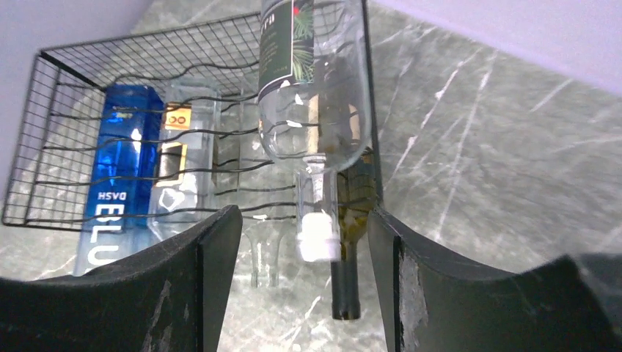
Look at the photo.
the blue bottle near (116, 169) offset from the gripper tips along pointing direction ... 17.2 cm.
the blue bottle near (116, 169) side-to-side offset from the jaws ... 24.0 cm to the left.
